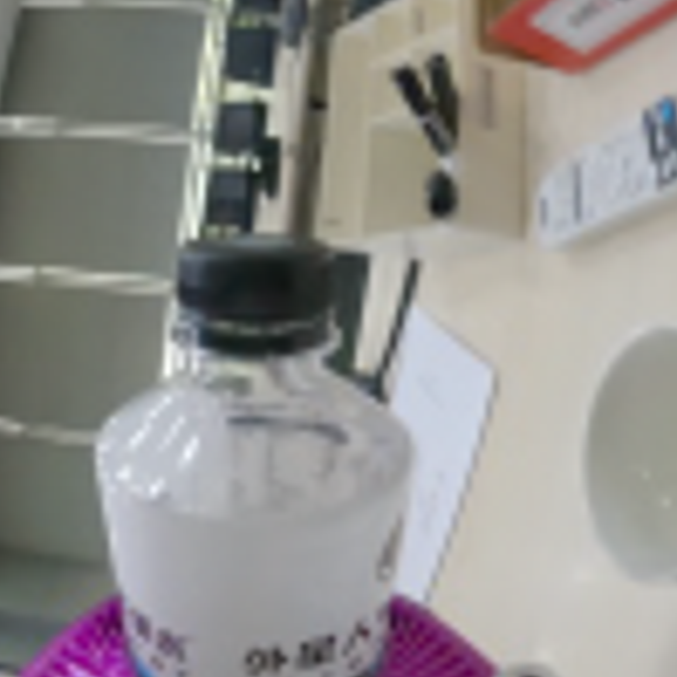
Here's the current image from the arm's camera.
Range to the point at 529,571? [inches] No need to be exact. I'd estimate 14 inches.
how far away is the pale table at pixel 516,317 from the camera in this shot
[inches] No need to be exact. It's roughly 16 inches from the lens.
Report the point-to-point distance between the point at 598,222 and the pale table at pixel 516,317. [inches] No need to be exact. Around 5 inches, point to point.
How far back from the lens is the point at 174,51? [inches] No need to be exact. Somewhere near 195 inches.
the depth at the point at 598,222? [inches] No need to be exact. I'd say 12 inches.
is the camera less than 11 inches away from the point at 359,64 no
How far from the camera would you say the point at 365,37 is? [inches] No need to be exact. Somewhere near 20 inches.
